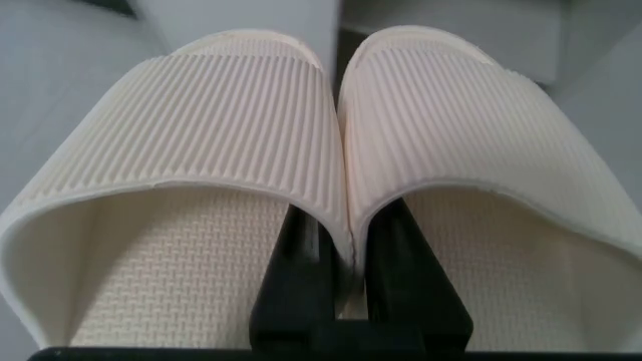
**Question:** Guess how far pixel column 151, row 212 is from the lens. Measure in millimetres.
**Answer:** About 121mm from the camera.

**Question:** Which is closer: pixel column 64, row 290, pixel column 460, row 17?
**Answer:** That's pixel column 64, row 290.

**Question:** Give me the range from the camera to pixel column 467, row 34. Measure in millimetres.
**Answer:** 465mm, roughly.

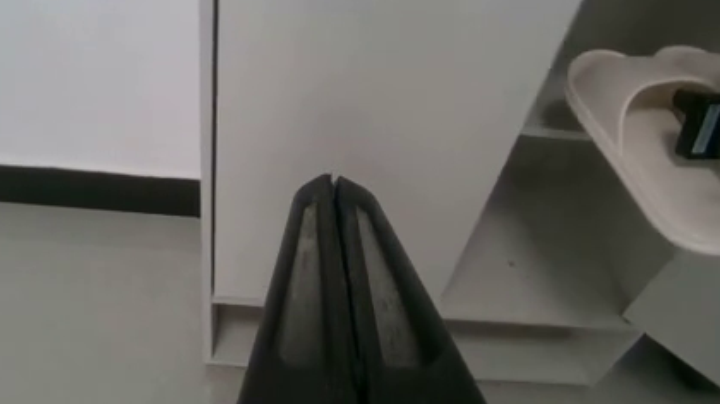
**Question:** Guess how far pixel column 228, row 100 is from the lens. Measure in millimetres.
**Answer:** About 448mm from the camera.

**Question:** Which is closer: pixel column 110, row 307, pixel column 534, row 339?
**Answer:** That's pixel column 110, row 307.

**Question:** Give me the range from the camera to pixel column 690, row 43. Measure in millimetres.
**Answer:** 675mm, roughly.

